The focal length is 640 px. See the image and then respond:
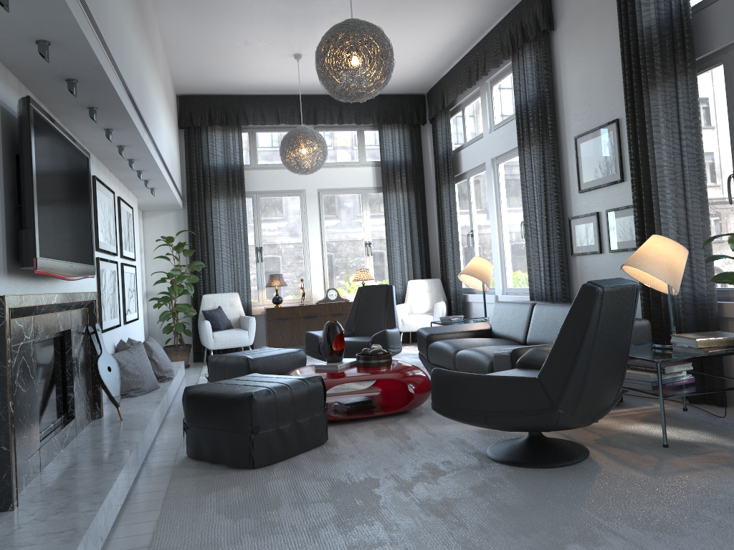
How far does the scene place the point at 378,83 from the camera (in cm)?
394

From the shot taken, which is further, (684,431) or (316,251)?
(316,251)

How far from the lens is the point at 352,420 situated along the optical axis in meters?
3.98

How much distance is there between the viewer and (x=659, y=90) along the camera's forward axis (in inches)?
159

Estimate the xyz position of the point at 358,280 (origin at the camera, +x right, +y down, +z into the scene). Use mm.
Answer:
(-102, 381, 7838)

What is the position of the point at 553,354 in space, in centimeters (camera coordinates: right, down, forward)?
(77, 44, 264)

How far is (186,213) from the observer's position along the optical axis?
7885mm

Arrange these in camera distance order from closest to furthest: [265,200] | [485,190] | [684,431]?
1. [684,431]
2. [485,190]
3. [265,200]

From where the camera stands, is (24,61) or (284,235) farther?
(284,235)

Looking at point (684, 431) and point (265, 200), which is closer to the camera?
point (684, 431)

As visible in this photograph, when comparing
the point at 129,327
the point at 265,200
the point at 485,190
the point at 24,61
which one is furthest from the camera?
the point at 265,200

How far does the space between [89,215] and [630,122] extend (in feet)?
11.5

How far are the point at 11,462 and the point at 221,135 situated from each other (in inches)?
239

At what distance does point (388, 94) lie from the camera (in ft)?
27.7

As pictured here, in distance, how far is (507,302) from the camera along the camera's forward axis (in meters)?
5.12

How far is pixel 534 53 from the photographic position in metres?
5.66

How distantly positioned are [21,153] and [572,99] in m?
4.16

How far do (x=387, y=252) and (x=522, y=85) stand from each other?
123 inches

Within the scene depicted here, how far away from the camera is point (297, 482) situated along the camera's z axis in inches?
112

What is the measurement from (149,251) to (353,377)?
15.4 feet

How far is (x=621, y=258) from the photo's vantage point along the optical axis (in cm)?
470

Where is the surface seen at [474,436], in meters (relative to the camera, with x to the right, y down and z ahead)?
(0.57, 0.99, 3.37)

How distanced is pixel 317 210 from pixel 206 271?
1.61 meters
